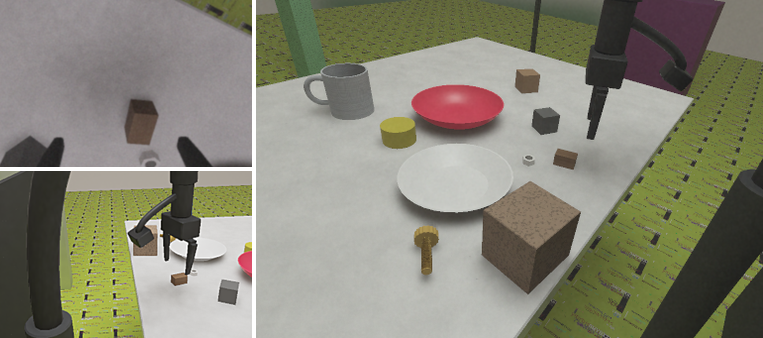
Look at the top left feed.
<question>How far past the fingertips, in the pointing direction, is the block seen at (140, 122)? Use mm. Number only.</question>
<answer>42</answer>
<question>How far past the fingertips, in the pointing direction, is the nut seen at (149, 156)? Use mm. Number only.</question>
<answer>54</answer>
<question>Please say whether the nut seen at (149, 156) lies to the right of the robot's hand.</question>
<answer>yes</answer>
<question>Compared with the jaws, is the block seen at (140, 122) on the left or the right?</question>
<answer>right</answer>
